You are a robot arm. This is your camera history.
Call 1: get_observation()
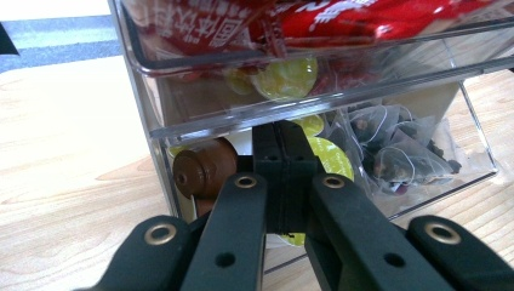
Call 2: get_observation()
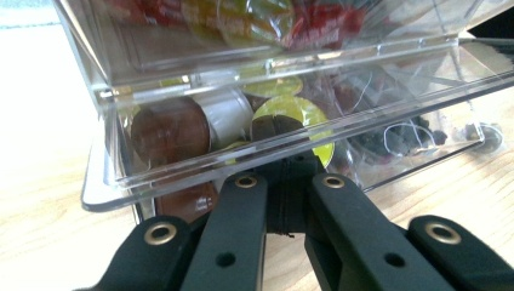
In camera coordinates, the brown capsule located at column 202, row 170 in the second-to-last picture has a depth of 7 inches.
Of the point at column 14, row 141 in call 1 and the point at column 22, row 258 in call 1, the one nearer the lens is the point at column 22, row 258 in call 1.
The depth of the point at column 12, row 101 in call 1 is 12 inches.
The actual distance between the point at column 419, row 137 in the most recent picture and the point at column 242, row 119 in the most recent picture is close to 6 inches.
